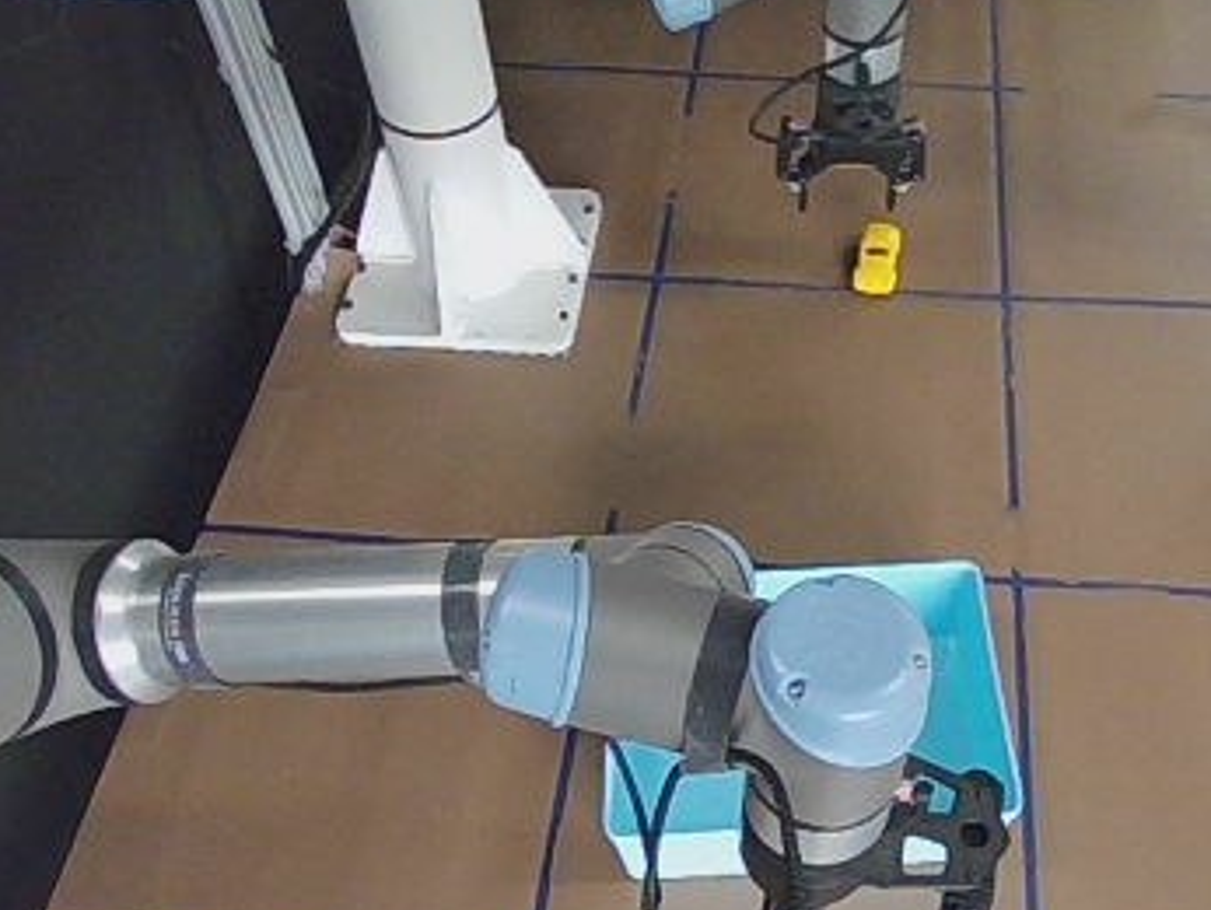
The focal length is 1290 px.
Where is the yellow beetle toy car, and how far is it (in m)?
(876, 274), 1.459 m
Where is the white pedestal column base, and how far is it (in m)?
(460, 239), 1.373 m
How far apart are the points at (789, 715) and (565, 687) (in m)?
0.10
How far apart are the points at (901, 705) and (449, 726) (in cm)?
71.4
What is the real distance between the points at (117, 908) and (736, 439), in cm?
70.9
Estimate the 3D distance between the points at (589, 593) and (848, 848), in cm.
18.2
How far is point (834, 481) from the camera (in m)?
1.31
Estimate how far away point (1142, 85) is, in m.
1.70
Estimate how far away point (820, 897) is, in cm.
66.8
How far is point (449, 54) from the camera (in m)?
1.22
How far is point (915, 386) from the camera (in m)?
1.39
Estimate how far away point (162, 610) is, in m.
0.71
